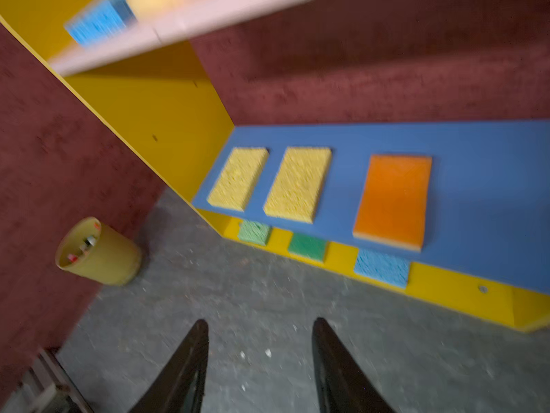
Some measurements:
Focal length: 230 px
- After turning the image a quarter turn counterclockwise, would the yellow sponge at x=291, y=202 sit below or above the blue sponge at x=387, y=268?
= below
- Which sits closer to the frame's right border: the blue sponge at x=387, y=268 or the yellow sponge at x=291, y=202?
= the blue sponge
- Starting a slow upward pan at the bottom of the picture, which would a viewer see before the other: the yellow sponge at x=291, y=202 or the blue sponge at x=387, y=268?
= the blue sponge
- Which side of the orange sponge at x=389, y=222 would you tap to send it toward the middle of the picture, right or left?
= right
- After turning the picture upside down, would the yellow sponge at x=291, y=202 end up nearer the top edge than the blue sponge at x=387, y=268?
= no
